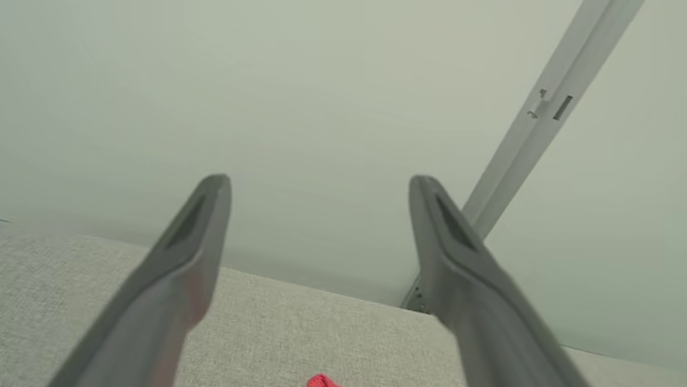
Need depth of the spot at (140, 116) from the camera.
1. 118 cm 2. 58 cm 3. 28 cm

2

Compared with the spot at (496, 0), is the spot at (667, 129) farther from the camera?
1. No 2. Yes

2

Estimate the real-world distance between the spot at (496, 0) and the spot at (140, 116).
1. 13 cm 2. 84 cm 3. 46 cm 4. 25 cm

3

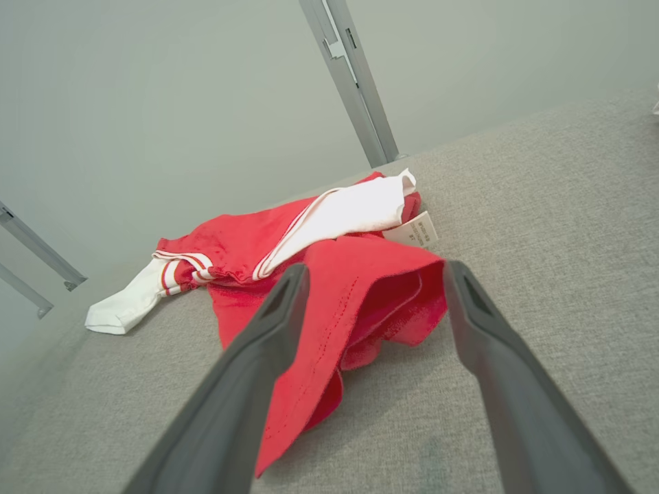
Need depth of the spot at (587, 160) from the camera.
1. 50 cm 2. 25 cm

2

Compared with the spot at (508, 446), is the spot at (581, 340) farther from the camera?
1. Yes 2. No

1

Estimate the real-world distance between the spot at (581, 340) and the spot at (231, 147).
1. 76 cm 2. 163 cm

1

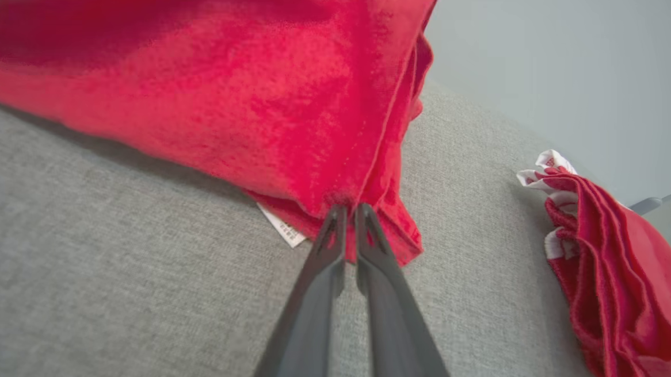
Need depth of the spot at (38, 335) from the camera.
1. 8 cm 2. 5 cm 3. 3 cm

1

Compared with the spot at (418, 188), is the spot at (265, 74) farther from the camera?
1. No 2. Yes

1

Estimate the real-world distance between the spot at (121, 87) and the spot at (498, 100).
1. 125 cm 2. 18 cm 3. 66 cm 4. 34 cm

3

